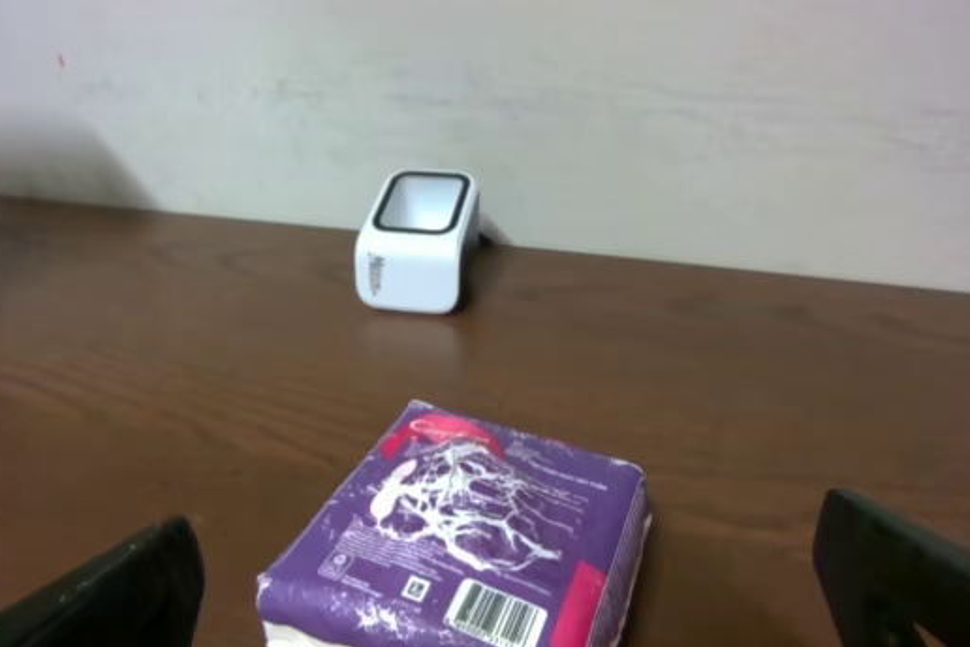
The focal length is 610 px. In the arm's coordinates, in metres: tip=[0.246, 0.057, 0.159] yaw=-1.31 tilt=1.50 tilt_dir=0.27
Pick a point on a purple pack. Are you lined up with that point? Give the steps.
Purple pack: pixel (453, 572)
Going straight down, the gripper lands: below the picture
Offset right in the picture ≈ -0.015 m
Offset up in the picture ≈ 0.086 m
Picture right, in the arm's axes = (cos(yaw), sin(yaw)) = (cos(-1.31), sin(-1.31)) = (0.258, -0.966)
Picture up, in the arm's axes = (-sin(yaw), cos(yaw)) = (0.966, 0.258)
Move = offset right * picture right + offset up * picture up = -0.015 * (0.258, -0.966) + 0.086 * (0.966, 0.258) = (0.079, 0.037) m
Target = tip + move = (0.246, 0.057) + (0.079, 0.037) = (0.325, 0.094) m
Distance to move = sqrt(0.079^2 + 0.037^2) = 0.087 m
Lined up (within 0.02 m)? 0.087 >= 0.02, so no
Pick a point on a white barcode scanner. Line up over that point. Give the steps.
White barcode scanner: pixel (416, 241)
Going straight down, the gripper lands: below the picture
Offset right in the picture ≈ -0.063 m
Offset up in the picture ≈ 0.377 m
Picture right, in the arm's axes = (cos(yaw), sin(yaw)) = (cos(-1.31), sin(-1.31)) = (0.258, -0.966)
Picture up, in the arm's axes = (-sin(yaw), cos(yaw)) = (0.966, 0.258)
Move = offset right * picture right + offset up * picture up = -0.063 * (0.258, -0.966) + 0.377 * (0.966, 0.258) = (0.348, 0.158) m
Target = tip + move = (0.246, 0.057) + (0.348, 0.158) = (0.594, 0.215) m
Distance to move = sqrt(0.348^2 + 0.158^2) = 0.382 m
Lined up before the move (within 0.02 m)? 0.382 >= 0.02, so no
